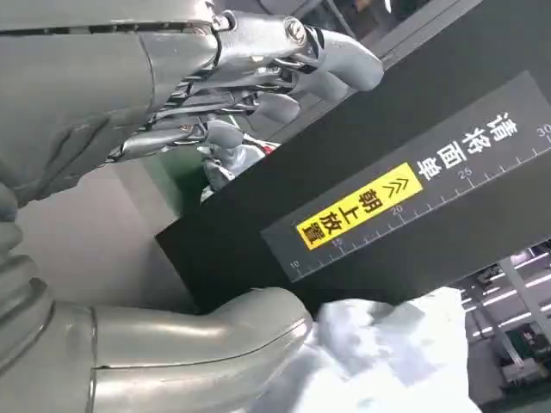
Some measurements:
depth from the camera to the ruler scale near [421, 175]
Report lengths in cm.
roughly 27.3 centimetres
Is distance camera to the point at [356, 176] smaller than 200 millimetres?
no
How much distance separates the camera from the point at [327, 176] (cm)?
roughly 29.7 centimetres
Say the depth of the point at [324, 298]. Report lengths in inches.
roughly 12.5 inches
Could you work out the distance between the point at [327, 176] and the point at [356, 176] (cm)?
roughly 2.3 centimetres
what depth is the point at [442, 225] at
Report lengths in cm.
roughly 27.6 centimetres
